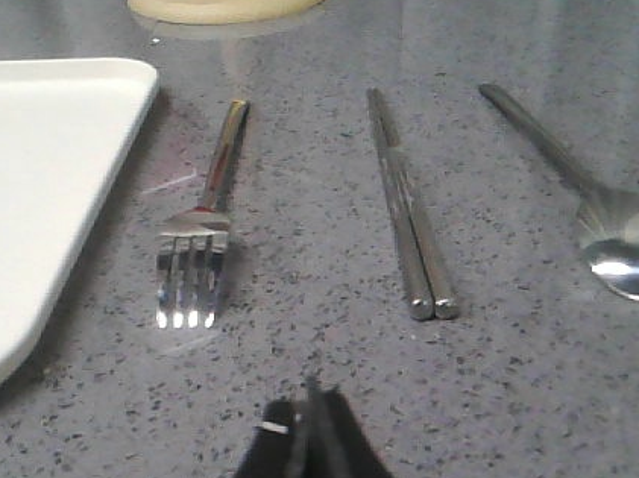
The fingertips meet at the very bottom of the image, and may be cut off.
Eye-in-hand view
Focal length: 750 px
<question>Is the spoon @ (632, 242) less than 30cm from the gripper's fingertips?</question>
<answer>yep</answer>
